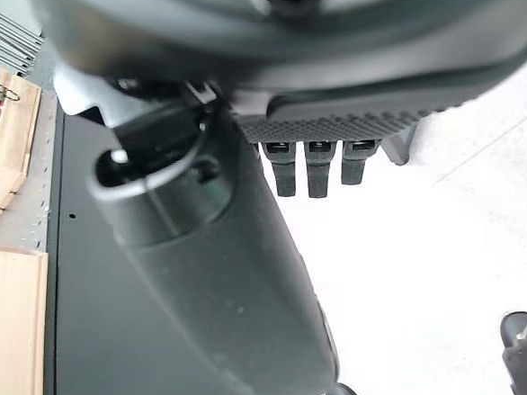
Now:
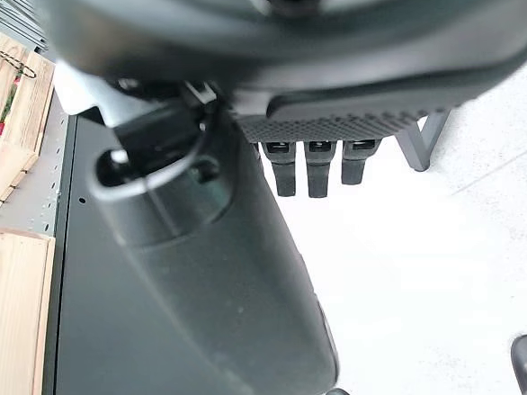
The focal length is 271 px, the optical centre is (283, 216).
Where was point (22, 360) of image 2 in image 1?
[21, 373]
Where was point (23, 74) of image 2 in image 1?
[7, 97]
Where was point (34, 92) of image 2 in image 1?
[18, 114]
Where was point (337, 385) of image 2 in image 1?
[338, 381]
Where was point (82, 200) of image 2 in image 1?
[72, 215]
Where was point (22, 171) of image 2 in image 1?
[11, 192]
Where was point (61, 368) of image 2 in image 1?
[60, 380]
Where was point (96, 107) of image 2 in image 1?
on the gripper
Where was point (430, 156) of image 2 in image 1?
[408, 149]
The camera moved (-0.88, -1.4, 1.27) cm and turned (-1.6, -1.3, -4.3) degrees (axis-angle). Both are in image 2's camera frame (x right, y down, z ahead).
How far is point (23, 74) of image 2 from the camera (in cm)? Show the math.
Same point in image 1: (7, 97)
Lens distortion: small
Without the rotation = (7, 97) rotated by (1.6, 1.3, 4.3) degrees = (25, 71)
Disparity in y = 71 − 74 = -3 px, too small to triangulate
Depth by eye ≈ 63.6 cm
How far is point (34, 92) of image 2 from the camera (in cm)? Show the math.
Same point in image 1: (18, 114)
Lens distortion: small
Without the rotation = (18, 114) rotated by (1.6, 1.3, 4.3) degrees = (35, 88)
Disparity in y = 88 − 92 = -4 px, too small to triangulate
Depth by eye ≈ 63.7 cm
